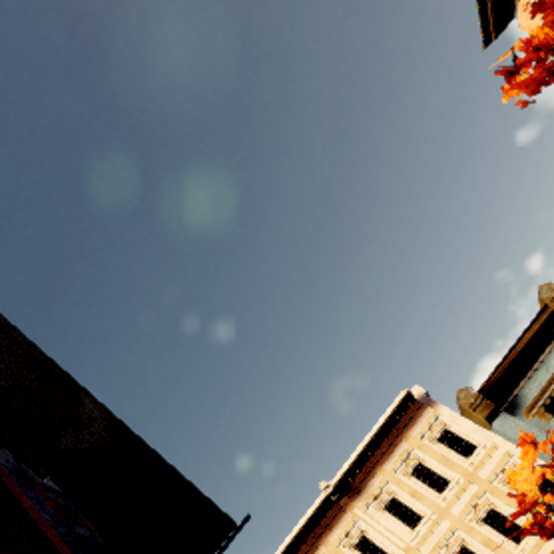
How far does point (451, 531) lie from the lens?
20.9 metres

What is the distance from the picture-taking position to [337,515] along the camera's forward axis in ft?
74.6

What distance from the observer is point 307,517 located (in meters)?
22.5

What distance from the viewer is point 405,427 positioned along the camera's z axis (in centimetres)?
2387

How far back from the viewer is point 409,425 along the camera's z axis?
23869mm

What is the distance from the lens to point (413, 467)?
23.0 meters

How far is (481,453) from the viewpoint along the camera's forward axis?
882 inches

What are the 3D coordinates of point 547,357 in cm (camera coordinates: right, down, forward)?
(960, 311, 2325)

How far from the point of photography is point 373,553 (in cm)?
2158

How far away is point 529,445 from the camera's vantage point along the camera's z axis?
18.7 meters
